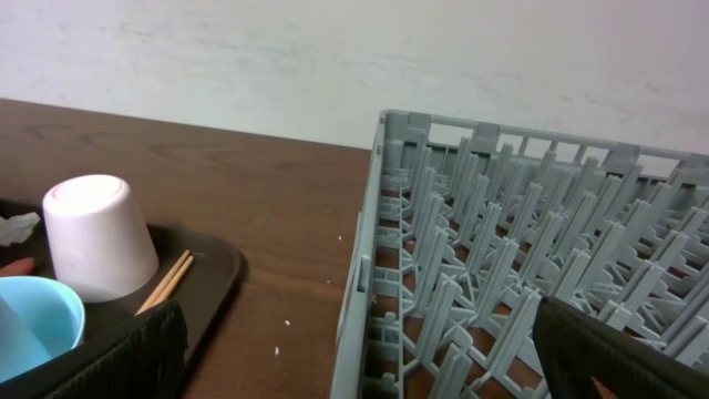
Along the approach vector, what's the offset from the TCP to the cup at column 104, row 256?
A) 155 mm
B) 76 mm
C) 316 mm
A
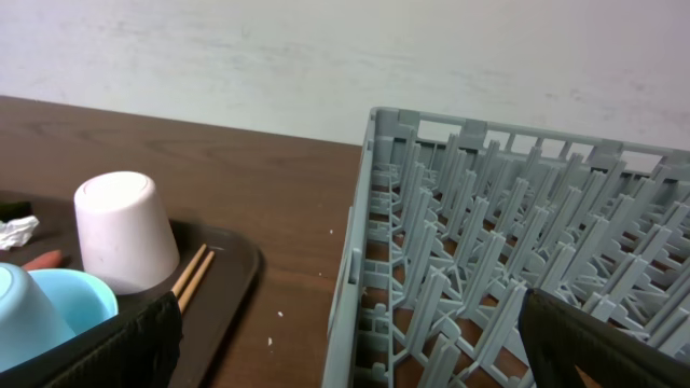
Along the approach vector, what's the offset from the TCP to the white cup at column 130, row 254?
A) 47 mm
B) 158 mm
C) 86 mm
B
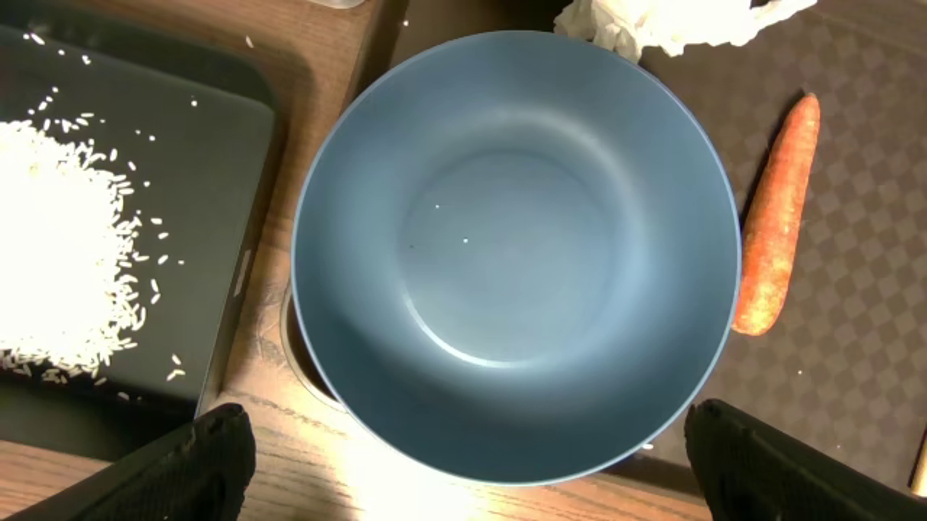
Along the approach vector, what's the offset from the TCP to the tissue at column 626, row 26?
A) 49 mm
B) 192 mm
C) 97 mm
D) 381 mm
B
